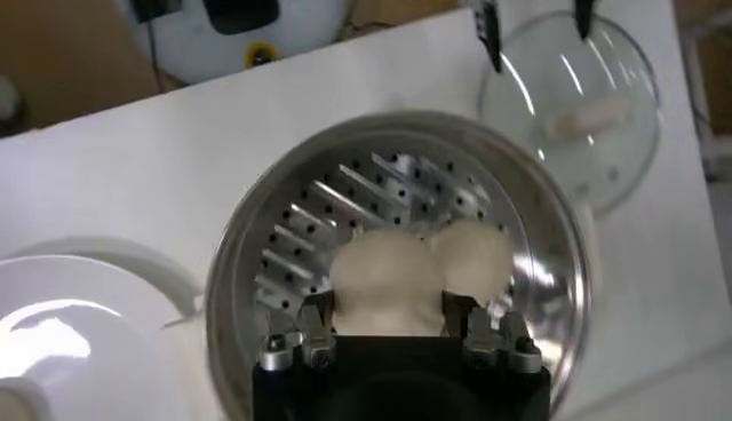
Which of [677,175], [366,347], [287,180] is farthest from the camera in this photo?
[677,175]

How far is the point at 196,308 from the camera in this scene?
1.469ft

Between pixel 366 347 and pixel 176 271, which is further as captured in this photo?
pixel 176 271

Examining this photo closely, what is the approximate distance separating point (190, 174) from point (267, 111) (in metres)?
0.117

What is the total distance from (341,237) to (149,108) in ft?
0.940

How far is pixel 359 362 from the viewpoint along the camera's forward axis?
5.86 inches

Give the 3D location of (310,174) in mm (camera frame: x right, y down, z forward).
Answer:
(-52, -33, 325)

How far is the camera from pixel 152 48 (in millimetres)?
949

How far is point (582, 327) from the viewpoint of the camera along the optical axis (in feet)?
0.974

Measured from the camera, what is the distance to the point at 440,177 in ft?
1.142

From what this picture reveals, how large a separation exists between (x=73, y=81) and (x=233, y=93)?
0.946 meters

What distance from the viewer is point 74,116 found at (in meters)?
1.067

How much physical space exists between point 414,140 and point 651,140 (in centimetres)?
42.0

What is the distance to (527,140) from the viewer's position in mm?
508

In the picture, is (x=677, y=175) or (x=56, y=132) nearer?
(x=56, y=132)

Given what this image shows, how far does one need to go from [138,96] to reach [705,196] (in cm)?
133.6

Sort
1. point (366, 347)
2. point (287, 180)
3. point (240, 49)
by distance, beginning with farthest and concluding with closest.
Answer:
1. point (240, 49)
2. point (287, 180)
3. point (366, 347)

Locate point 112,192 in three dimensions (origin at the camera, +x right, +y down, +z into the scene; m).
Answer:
(-0.295, -0.022, 0.426)

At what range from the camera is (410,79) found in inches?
19.09

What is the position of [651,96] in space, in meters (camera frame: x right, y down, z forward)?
(0.403, -0.165, 0.532)

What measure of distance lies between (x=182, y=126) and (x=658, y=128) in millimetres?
646

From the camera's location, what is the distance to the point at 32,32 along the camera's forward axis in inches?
40.73

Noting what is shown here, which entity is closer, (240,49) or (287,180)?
(287,180)
